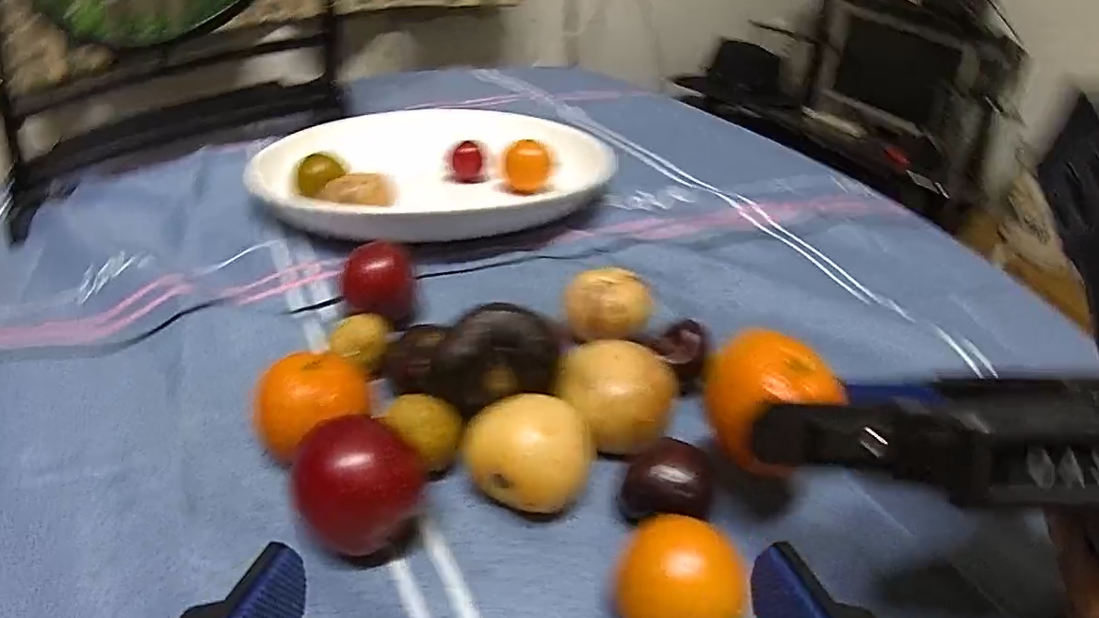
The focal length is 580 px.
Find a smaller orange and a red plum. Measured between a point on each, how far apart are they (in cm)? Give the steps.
Smaller orange: at (680, 583), depth ≈ 13.7 cm
Red plum: at (358, 484), depth ≈ 15.2 cm
Gap in the image plane ≈ 8.8 cm
Depth gap = 15.2 − 13.7 = 1.5 cm
Distance = √(gap in the image plane² + depth gap²) = √(8.8² + 1.5²) = 8.9 cm
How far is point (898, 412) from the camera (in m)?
0.12
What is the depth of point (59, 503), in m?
0.16
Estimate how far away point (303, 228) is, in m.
0.33
